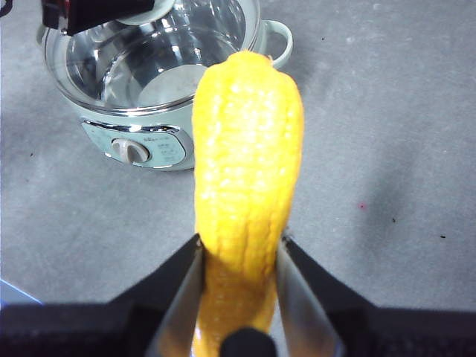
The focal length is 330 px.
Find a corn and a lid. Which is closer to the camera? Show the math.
Corn: pixel (248, 115), depth ≈ 10.6 cm
Lid: pixel (117, 67), depth ≈ 45.6 cm
Comparison: 10.6 < 45.6
Answer: corn
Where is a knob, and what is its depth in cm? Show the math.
Pixel: (131, 152)
Edges: (112, 146), (148, 158)
Apparent span = √((148 − 112)² + (158 − 146)²) = 38 px
True span ≈ 4.0 cm
Distance from the camera = focal length × true span ÷ apparent span = 330 × 4.0 ÷ 38 = 34.7 cm
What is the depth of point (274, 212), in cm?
11.3
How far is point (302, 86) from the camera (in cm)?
47.9
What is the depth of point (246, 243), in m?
0.11
